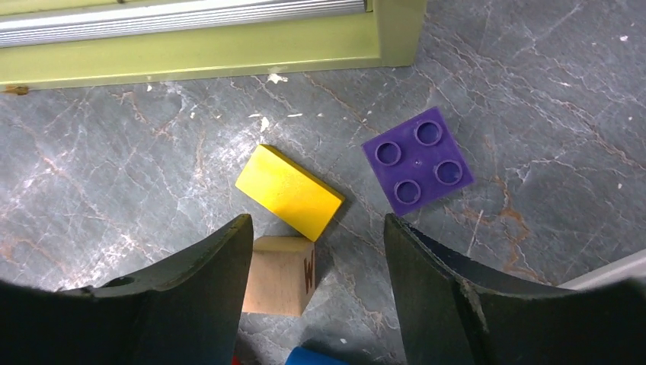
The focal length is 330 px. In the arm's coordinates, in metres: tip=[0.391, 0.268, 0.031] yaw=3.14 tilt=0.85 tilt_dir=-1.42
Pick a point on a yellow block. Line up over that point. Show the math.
Yellow block: at (297, 197)
Where the gripper would land: (321, 217)
Error right in the image ≈ -0.012 m
Error up in the image ≈ 0.009 m
Image right, in the arm's axes = (cos(yaw), sin(yaw)) = (cos(3.14), sin(3.14)) = (-1.000, 0.002)
Image up, in the arm's axes = (-sin(yaw), cos(yaw)) = (-0.002, -1.000)
Move = error right × image right + error up × image up = -0.012 × (-1.000, 0.002) + 0.009 × (-0.002, -1.000) = (0.012, -0.009) m
Goal = tip + move = (0.391, 0.268) + (0.012, -0.009) = (0.403, 0.259) m
Distance to move = √(0.012² + (-0.009)²) = 0.015 m
Lined up before moving (within 0.02 m)? 0.015 < 0.02, so yes
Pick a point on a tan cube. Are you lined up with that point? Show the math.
Tan cube: at (281, 288)
Where the gripper would land: (321, 217)
Error right in the image ≈ -0.014 m
Error up in the image ≈ -0.028 m
Image right, in the arm's axes = (cos(yaw), sin(yaw)) = (cos(3.14), sin(3.14)) = (-1.000, 0.002)
Image up, in the arm's axes = (-sin(yaw), cos(yaw)) = (-0.002, -1.000)
Move = error right × image right + error up × image up = -0.014 × (-1.000, 0.002) + (-0.028) × (-0.002, -1.000) = (0.014, 0.028) m
Goal = tip + move = (0.391, 0.268) + (0.014, 0.028) = (0.405, 0.296) m
Distance to move = √(0.014² + 0.028²) = 0.031 m
Lined up (within 0.02 m)? 0.031 ≥ 0.02, so no
